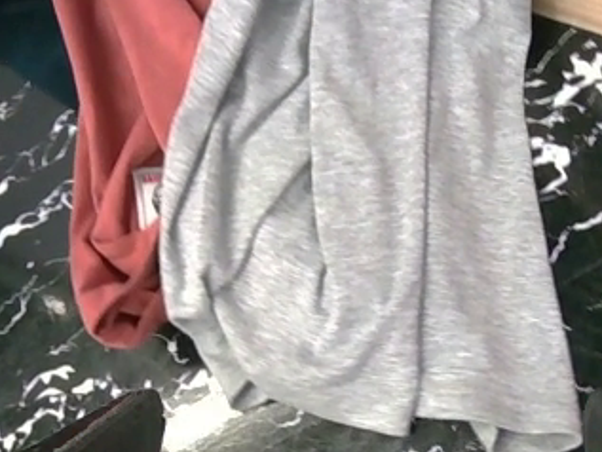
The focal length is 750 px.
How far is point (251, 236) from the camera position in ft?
1.243

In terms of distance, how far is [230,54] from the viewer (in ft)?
1.266

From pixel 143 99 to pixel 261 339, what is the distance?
0.476ft

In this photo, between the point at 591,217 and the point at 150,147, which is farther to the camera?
the point at 150,147

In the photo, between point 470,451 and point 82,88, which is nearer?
point 470,451

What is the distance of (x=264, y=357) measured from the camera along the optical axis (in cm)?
37.4

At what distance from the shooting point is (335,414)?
0.364m

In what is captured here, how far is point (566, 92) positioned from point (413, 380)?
18.1 centimetres

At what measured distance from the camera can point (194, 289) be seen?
14.82 inches

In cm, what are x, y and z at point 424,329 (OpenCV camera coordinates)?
(6.0, 5.0, 35.6)

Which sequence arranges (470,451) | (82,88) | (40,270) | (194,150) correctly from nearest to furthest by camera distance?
(470,451) → (194,150) → (82,88) → (40,270)

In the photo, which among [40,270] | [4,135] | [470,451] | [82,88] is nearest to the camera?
[470,451]

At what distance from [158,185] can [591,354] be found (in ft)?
0.801

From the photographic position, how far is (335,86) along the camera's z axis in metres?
0.385

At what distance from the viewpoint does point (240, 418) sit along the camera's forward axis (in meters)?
0.404

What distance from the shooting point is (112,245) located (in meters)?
0.415

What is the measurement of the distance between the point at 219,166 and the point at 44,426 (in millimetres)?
195

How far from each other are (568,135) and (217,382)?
0.232m

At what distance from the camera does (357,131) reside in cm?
38.2

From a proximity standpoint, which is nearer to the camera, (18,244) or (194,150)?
(194,150)

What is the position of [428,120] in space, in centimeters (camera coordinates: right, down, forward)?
(6.6, -5.3, 38.5)

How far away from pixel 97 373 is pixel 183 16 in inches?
8.17

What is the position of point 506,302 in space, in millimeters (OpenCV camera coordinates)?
(102, 38, 361)
